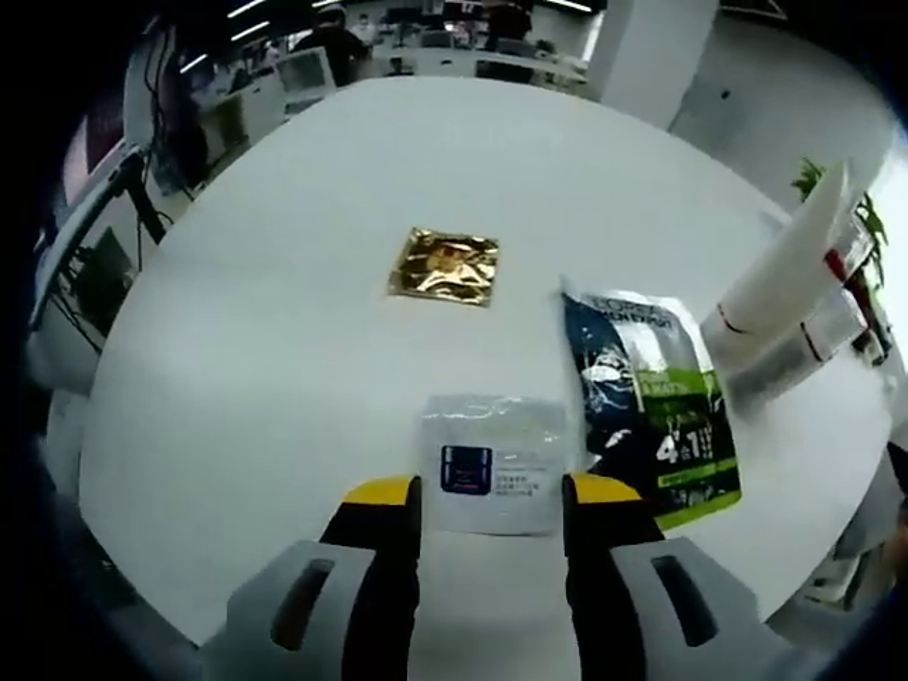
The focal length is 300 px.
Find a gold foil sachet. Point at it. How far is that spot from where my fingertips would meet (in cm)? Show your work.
Where the fingertips would meet: at (477, 464), depth ~ 12.4 cm
Gold foil sachet: at (440, 266), depth ~ 18.8 cm
Forward = object depth - fingertip depth = 18.8 - 12.4 = 6.4 cm
Right of the fingertips ~ -2.5 cm
Down from the fingertips ~ -10.4 cm
Distance = sqrt(forward**2 + right**2 + down**2) = sqrt(6.4**2 + (-2.5)**2 + (-10.4)**2) = 12.5 cm
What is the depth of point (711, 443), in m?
0.141
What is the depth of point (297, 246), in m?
0.185
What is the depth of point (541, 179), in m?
0.270
